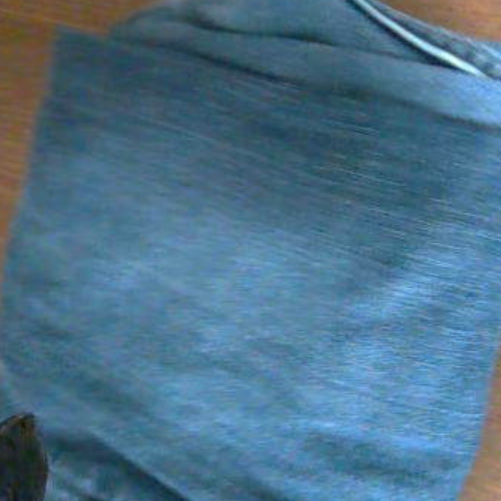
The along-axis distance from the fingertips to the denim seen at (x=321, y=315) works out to 7.8 centimeters.
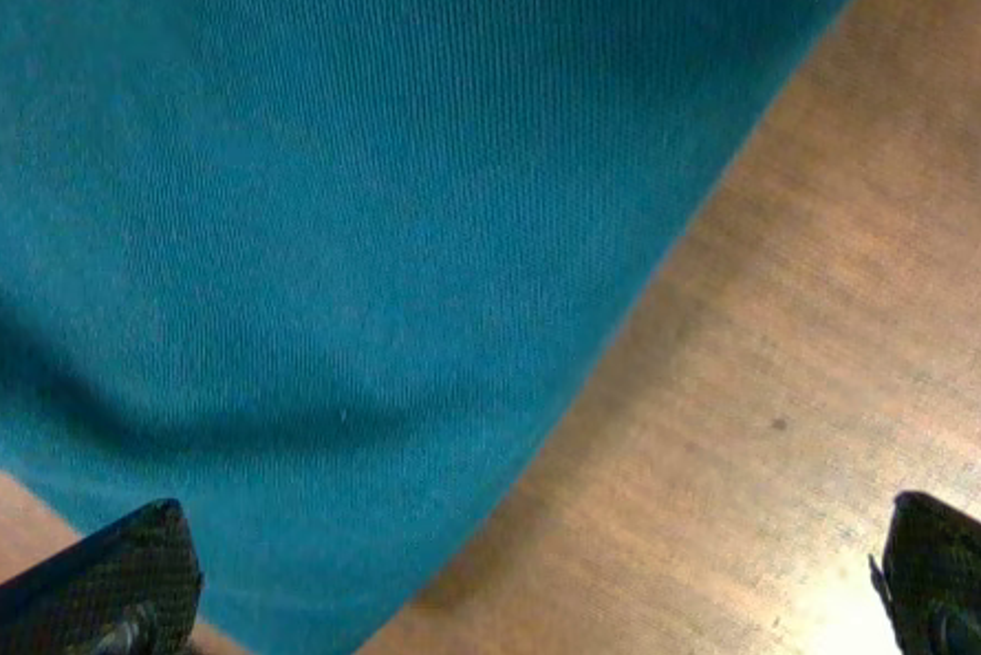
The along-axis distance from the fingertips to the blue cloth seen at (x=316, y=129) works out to 5.6 centimeters.
